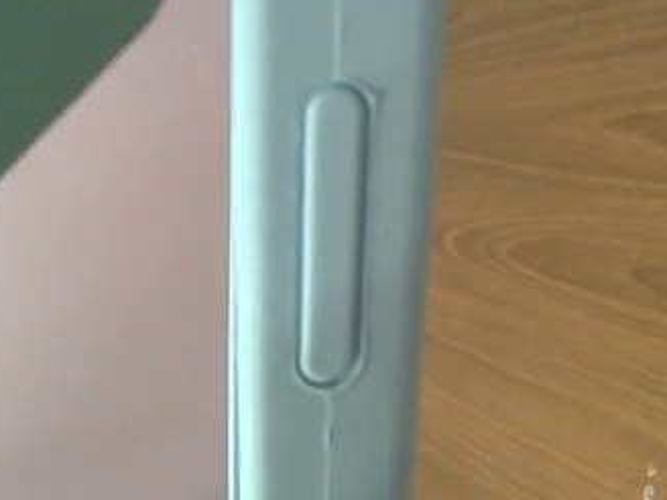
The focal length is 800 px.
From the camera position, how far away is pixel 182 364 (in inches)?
29.23

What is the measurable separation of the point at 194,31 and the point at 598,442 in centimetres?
51.5

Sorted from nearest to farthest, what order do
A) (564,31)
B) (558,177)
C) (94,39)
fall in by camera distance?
1. (94,39)
2. (558,177)
3. (564,31)

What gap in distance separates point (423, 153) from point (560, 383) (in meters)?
0.364

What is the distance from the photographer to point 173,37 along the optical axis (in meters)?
0.708

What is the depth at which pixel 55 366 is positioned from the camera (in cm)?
69.8

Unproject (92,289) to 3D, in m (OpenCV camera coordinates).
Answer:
(-0.212, 0.036, 0.703)

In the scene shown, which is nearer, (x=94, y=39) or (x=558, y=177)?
(x=94, y=39)

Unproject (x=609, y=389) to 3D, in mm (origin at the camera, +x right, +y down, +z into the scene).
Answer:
(126, 64, 358)

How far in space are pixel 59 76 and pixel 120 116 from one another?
0.538m

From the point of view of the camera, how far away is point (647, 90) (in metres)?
0.391

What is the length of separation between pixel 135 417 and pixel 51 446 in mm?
76

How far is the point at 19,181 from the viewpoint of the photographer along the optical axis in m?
0.670

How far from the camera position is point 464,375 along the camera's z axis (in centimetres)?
46.0

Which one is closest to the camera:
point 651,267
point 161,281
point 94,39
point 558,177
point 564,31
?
point 94,39

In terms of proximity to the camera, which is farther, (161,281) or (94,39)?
(161,281)

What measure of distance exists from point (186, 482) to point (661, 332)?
53.9 cm

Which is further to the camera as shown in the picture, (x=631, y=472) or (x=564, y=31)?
(x=564, y=31)

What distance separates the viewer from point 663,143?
371mm

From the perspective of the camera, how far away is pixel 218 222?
74.1cm

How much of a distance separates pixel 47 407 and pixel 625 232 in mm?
528

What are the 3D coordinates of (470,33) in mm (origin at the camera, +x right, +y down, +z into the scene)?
(95, -149, 560)

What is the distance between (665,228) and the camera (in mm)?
355
